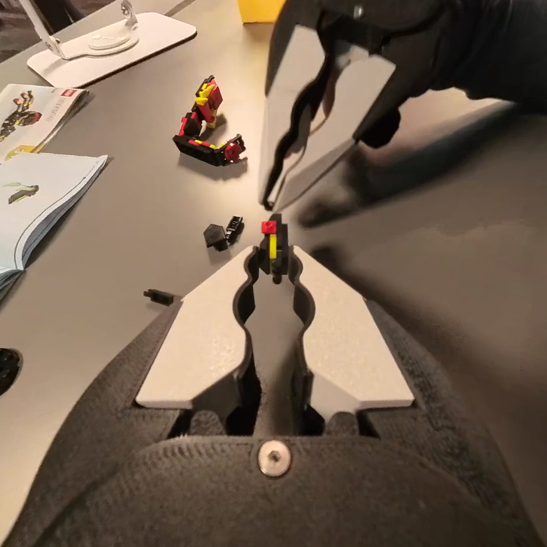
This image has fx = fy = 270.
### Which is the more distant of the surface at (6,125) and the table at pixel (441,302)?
The surface at (6,125)

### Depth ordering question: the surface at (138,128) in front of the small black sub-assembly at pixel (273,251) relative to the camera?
No

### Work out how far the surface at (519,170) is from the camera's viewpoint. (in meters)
0.217 meters

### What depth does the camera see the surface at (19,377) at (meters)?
0.166 meters

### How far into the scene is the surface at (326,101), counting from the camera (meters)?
0.208 meters

